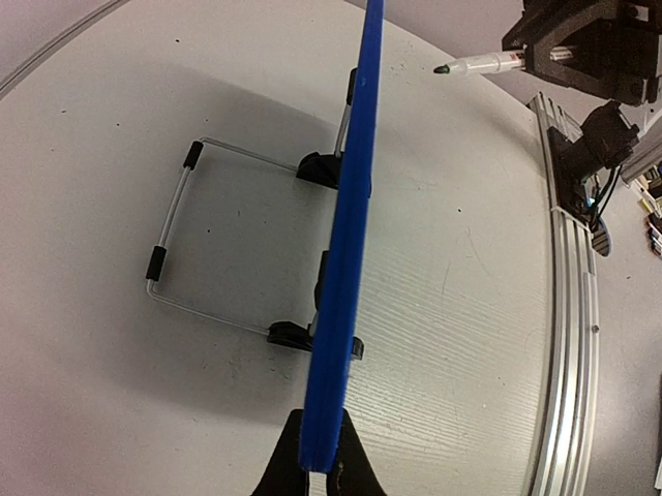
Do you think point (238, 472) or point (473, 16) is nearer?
point (238, 472)

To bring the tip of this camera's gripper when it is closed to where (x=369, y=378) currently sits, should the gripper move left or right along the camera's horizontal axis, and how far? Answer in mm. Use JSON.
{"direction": "right", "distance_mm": 38}

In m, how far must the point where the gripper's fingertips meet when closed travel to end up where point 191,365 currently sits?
0.174

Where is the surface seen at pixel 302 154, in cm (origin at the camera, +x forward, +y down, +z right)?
(34.6, -8.8, -2.0)

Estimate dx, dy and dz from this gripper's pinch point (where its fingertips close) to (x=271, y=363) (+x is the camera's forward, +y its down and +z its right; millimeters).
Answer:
(159, 40, -38)

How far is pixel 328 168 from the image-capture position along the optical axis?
1.048 feet

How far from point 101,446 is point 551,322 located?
469mm

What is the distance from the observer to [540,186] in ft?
1.511

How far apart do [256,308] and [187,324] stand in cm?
5.5

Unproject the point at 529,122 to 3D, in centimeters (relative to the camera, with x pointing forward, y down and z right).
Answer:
(53.8, -21.7, 37.5)

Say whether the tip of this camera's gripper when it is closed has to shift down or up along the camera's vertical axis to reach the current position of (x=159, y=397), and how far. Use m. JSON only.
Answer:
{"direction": "down", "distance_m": 0.060}

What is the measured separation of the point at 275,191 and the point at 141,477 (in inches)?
10.39

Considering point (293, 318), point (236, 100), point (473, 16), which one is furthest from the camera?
point (473, 16)

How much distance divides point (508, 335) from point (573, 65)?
273 mm

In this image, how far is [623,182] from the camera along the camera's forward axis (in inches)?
23.23

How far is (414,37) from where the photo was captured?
537 mm

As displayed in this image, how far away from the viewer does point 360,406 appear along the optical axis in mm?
257

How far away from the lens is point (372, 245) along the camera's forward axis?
32.5 cm

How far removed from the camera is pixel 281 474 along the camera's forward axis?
0.060 meters

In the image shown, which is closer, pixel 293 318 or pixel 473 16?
pixel 293 318

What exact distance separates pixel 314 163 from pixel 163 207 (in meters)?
0.142

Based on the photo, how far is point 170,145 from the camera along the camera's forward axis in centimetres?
30.6

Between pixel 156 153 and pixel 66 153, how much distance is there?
0.312 feet

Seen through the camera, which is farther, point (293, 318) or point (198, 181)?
point (198, 181)

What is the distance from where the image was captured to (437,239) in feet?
1.151

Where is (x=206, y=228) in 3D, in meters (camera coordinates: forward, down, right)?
(0.283, -0.011, -0.096)

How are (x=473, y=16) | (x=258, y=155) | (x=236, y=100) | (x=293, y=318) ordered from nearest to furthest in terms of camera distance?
(x=293, y=318)
(x=258, y=155)
(x=236, y=100)
(x=473, y=16)
